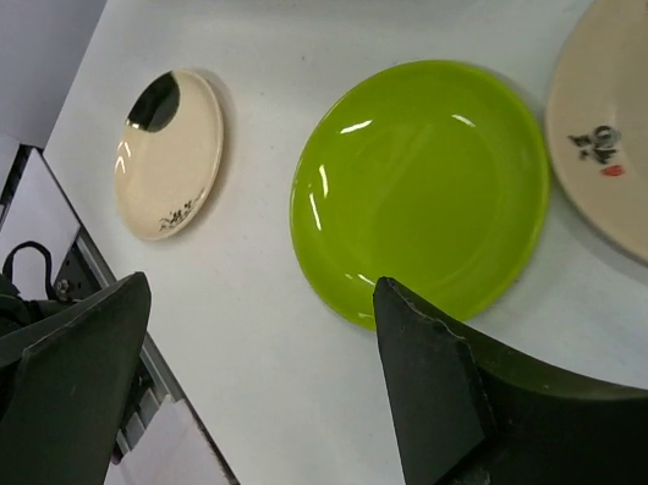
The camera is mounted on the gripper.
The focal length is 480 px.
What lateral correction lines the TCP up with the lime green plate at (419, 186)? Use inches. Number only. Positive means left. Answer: -3.3
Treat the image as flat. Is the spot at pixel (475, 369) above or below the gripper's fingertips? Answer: below
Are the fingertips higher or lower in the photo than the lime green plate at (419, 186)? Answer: lower
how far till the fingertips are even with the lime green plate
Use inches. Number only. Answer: 4.4
